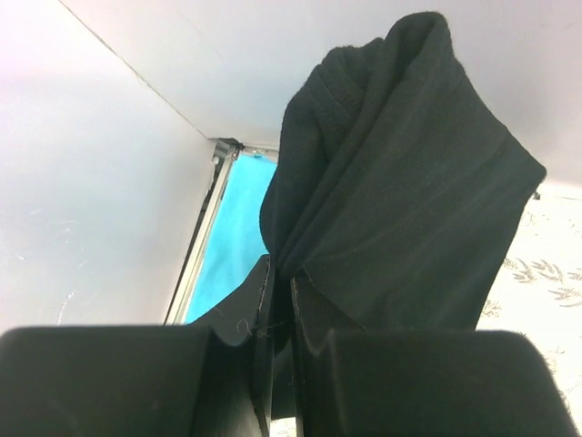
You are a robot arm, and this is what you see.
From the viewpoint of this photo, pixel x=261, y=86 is 30 cm away.
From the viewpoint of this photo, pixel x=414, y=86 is 12 cm away.
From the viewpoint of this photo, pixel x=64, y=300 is 32 cm away.
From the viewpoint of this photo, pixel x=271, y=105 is 33 cm away.
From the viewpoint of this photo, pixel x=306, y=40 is 23 cm away.
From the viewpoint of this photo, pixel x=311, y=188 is 13 cm away.
